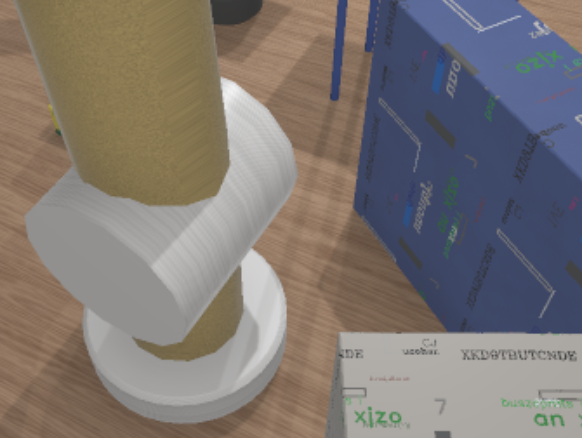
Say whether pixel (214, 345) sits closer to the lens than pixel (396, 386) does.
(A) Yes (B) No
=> (B) No
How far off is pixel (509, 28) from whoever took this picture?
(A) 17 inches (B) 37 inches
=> (A) 17 inches
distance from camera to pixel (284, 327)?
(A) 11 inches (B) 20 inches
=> (B) 20 inches
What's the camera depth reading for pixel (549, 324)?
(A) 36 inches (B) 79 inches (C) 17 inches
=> (C) 17 inches
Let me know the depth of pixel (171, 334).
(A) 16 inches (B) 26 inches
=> (A) 16 inches
